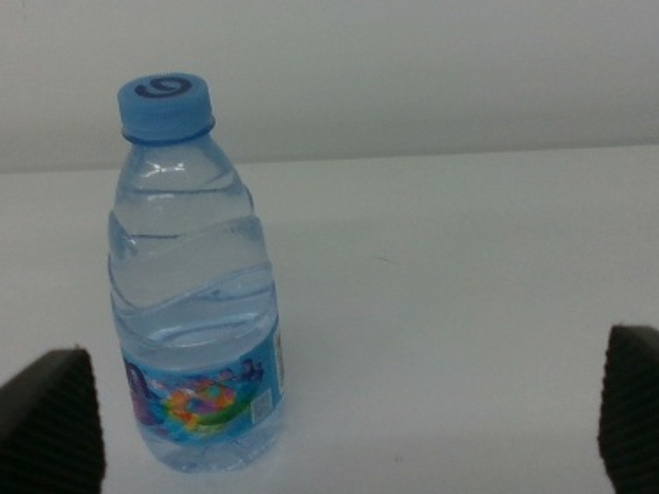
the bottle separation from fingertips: 0.180 m
